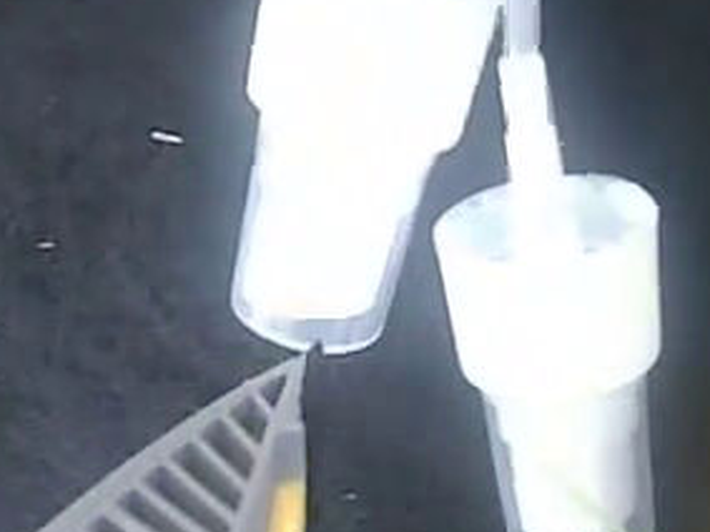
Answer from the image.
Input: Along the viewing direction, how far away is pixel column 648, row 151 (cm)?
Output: 13.2cm
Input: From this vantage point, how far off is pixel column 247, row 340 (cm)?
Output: 14.4cm
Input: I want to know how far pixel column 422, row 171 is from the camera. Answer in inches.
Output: 5.0in
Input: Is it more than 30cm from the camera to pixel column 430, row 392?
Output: No
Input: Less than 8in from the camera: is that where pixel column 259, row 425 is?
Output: Yes
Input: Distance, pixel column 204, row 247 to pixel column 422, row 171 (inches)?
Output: 1.2in
